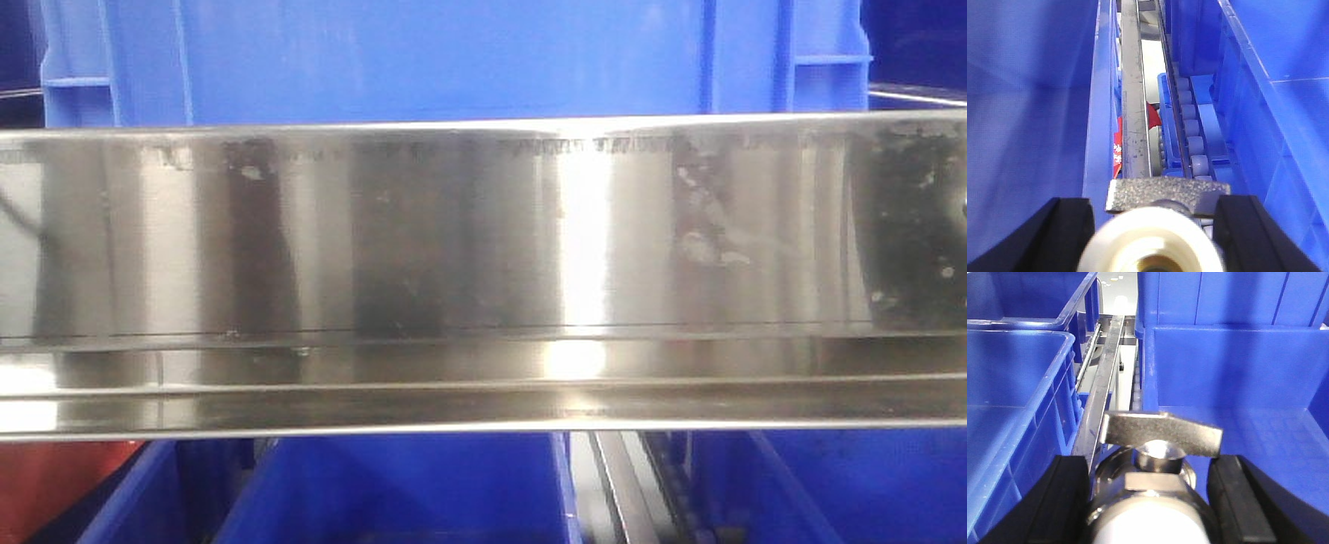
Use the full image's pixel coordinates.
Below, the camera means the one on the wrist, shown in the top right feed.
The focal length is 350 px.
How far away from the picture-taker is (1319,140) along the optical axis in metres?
0.487

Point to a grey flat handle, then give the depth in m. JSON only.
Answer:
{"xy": [1167, 195], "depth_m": 0.117}

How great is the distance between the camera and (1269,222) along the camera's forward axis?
0.312 ft

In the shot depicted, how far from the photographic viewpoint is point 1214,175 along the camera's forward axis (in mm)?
466

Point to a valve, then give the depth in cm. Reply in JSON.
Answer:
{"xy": [1154, 262], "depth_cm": 9.5}

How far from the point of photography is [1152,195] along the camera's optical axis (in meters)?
0.117

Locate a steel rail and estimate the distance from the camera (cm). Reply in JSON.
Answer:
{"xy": [1134, 107], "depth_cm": 50.3}

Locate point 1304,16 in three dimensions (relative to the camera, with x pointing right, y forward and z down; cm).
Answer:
(22.3, 49.4, -17.1)

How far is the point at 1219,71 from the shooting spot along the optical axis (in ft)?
1.612

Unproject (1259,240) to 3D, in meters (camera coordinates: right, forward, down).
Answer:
(0.027, 0.088, 0.026)

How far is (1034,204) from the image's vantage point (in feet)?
1.332

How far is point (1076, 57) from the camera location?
1.707ft

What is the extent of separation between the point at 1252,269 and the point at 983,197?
413mm

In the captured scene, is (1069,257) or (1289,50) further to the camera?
(1289,50)

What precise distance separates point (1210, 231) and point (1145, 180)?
0.091 ft

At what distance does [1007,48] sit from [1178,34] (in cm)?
25.8

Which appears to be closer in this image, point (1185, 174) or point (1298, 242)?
point (1298, 242)

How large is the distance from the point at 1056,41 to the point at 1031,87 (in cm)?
9.4

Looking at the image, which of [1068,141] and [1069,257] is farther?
[1068,141]

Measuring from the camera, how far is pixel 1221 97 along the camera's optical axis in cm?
49.6
